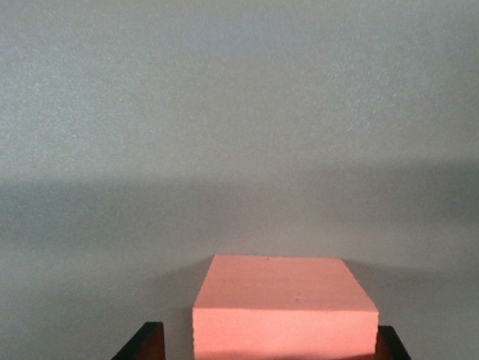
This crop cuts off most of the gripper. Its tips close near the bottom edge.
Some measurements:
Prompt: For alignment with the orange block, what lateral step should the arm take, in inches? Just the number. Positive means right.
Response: 0.3

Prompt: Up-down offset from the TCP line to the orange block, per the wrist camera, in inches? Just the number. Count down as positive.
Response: -1.1

